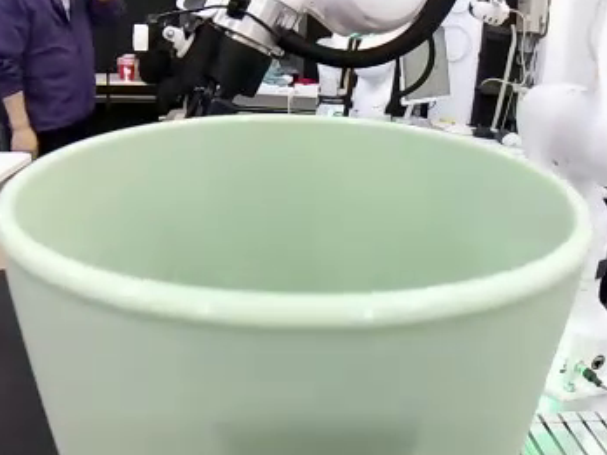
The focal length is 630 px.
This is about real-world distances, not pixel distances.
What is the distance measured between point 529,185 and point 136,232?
7.0 centimetres

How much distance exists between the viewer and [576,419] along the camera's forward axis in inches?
28.76

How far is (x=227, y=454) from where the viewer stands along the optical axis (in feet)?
0.21

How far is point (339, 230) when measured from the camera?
12.8cm

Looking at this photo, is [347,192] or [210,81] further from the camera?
[210,81]

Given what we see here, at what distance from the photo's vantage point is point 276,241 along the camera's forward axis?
0.13m

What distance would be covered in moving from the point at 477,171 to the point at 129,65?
419.8cm

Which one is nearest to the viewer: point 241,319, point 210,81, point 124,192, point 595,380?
point 241,319

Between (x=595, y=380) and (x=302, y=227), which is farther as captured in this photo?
(x=595, y=380)

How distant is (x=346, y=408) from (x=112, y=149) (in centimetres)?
6.7

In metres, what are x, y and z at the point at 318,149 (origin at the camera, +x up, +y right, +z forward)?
(0.016, 0.003, 0.124)

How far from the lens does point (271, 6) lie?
629 mm

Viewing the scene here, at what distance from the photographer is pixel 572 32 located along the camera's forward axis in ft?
13.18

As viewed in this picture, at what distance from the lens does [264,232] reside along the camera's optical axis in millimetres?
128

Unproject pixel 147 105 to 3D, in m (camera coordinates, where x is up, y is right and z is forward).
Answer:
(0.801, -1.003, 3.960)

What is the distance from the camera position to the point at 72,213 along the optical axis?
100 millimetres

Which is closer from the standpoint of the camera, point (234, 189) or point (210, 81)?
point (234, 189)

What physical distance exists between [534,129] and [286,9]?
0.36 m

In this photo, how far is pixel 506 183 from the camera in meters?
0.10

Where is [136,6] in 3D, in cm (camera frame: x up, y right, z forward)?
(163.9, -120.3, 433.7)

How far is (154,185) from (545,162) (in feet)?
2.48

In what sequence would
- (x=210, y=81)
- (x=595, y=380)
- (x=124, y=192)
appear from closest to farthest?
(x=124, y=192)
(x=210, y=81)
(x=595, y=380)

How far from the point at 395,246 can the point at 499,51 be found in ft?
15.67
